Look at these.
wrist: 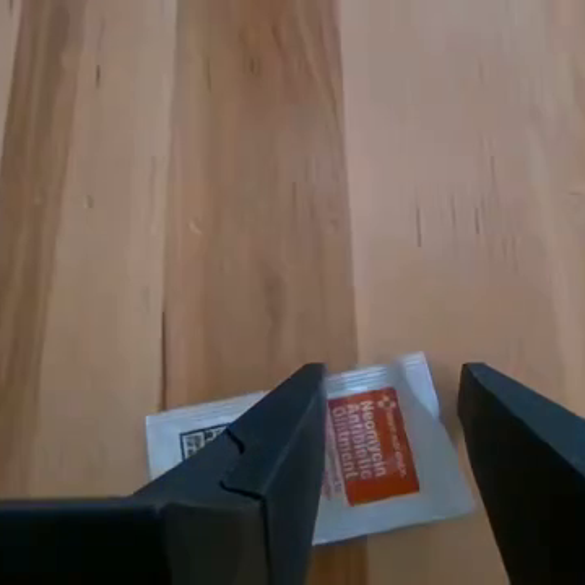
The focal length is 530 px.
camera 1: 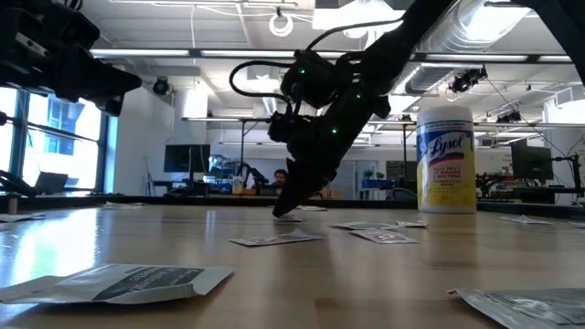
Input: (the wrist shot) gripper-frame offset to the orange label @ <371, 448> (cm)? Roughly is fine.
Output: Left by 1 centimetre, then down by 1 centimetre, then back by 1 centimetre
